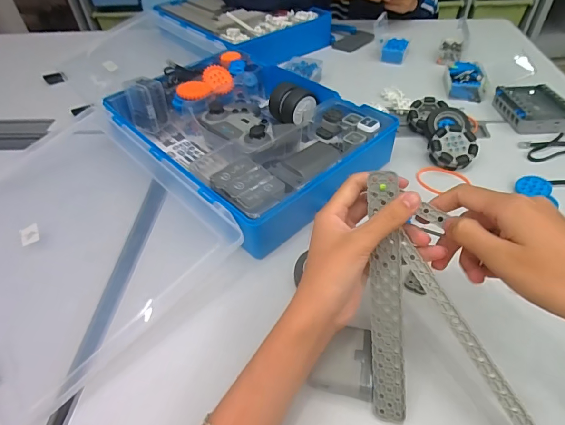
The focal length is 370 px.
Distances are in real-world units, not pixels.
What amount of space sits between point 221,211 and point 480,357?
0.270 metres

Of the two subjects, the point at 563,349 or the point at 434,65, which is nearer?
the point at 563,349

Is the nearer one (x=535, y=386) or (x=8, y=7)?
(x=535, y=386)

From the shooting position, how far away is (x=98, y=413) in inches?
12.66

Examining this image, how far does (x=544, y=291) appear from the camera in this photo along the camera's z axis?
0.227 m

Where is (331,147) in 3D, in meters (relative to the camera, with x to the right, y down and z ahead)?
(0.067, -0.089, 0.506)

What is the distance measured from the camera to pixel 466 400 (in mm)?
312

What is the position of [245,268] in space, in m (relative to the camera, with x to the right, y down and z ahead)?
(-0.042, 0.062, 0.418)

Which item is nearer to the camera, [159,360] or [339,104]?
[159,360]

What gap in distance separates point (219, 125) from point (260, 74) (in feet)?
0.507

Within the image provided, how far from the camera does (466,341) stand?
0.282 meters

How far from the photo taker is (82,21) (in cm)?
200.8

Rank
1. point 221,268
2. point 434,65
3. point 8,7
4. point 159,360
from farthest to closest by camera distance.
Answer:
1. point 8,7
2. point 434,65
3. point 221,268
4. point 159,360

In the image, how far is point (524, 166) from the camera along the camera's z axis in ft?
1.668

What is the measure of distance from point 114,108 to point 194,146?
5.10 inches

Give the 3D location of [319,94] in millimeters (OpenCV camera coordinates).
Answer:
(56, -178, 560)

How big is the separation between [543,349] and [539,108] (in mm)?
403

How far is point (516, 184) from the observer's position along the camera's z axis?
48.2 cm

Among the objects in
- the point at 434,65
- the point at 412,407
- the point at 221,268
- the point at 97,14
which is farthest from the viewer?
the point at 97,14

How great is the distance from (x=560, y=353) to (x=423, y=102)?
40.1cm

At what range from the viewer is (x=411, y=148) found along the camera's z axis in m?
0.556

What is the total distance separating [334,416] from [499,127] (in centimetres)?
50.9

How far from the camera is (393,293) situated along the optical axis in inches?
11.79
